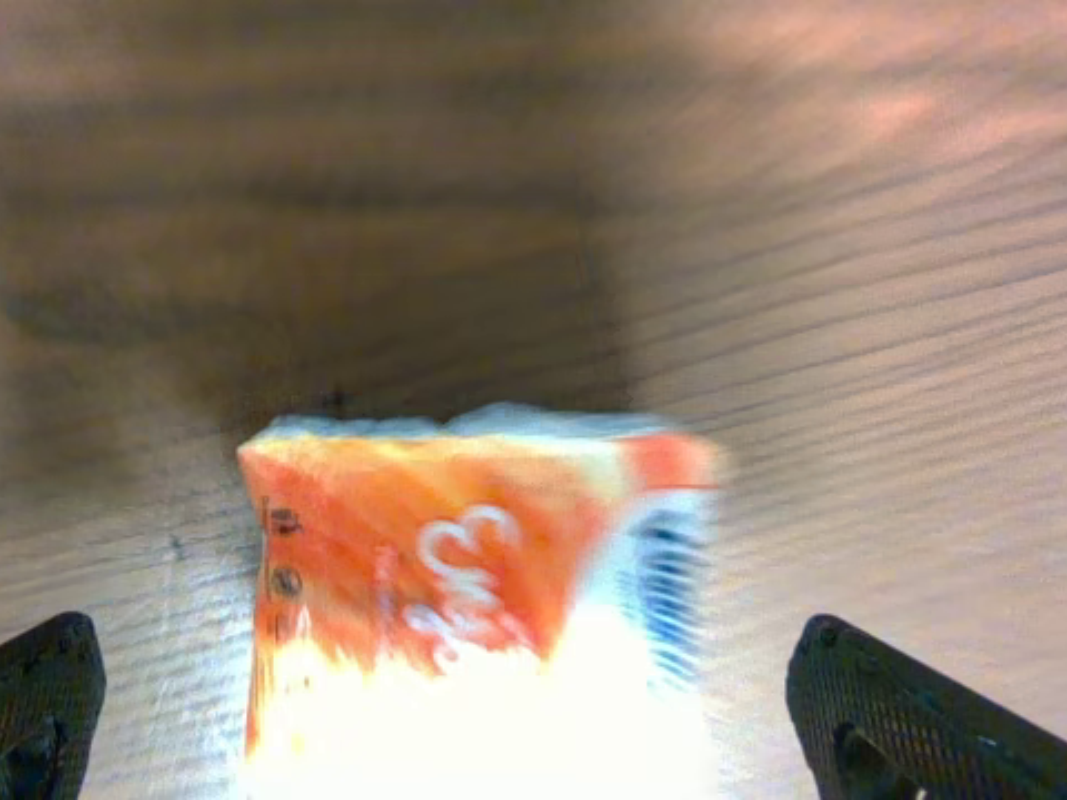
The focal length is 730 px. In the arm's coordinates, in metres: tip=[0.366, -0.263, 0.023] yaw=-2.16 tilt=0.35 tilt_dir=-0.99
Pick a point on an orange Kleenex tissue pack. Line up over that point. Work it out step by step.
Orange Kleenex tissue pack: pixel (485, 558)
Where the gripper would land: (432, 656)
Offset right in the image ≈ 0.006 m
Offset up in the image ≈ 0.015 m
Image right, in the arm's axes = (cos(yaw), sin(yaw)) = (cos(-2.16), sin(-2.16)) = (-0.556, -0.831)
Image up, in the arm's axes = (-sin(yaw), cos(yaw)) = (0.831, -0.556)
Move = offset right × image right + offset up × image up = 0.006 × (-0.556, -0.831) + 0.015 × (0.831, -0.556) = (0.009, -0.013) m
Target = tip + move = (0.366, -0.263) + (0.009, -0.013) = (0.375, -0.276) m
Distance to move = √(0.009² + (-0.013)²) = 0.016 m
Lined up before the move (within 0.02 m)? 0.016 < 0.02, so yes
